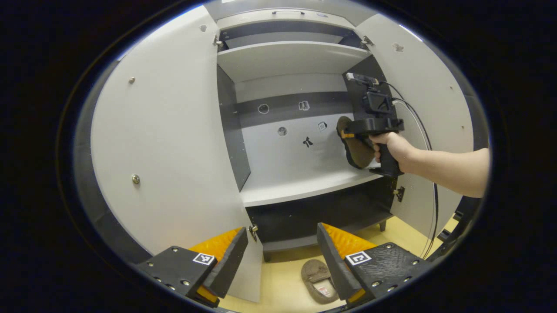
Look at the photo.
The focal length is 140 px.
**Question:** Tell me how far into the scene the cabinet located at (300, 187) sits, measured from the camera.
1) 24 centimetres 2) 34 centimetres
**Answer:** 2

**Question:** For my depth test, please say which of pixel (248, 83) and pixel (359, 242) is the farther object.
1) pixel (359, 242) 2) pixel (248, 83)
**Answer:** 2

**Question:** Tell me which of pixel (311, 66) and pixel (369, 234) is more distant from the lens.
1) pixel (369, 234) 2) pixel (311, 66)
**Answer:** 2

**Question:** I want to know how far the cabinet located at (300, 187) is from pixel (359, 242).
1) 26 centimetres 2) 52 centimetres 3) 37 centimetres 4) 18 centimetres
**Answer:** 1

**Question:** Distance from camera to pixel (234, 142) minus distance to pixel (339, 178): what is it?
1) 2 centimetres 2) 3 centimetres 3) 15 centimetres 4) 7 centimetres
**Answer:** 4

